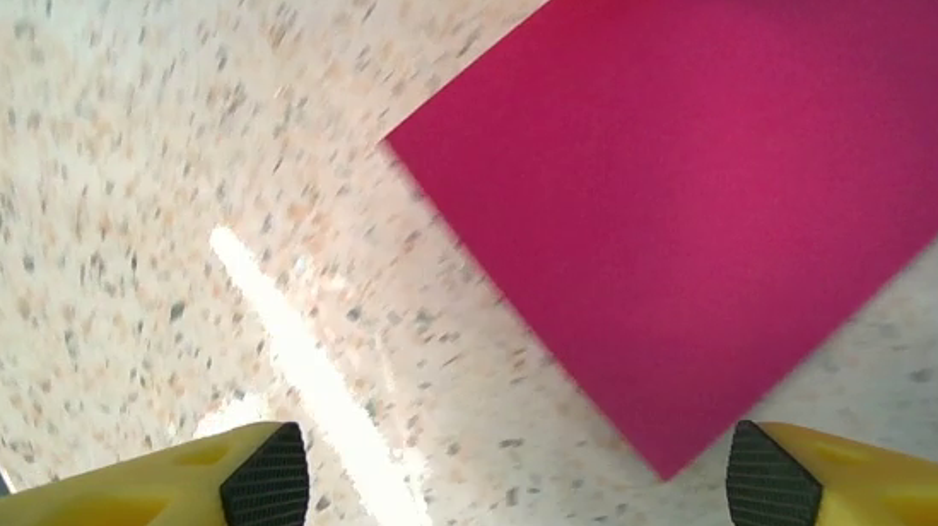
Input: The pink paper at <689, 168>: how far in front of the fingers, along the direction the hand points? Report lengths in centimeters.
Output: 7.5 cm
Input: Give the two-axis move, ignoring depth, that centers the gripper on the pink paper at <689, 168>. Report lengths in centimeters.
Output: right 4.0 cm and up 1.2 cm
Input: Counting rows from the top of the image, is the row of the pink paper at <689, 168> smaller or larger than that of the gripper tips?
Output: smaller
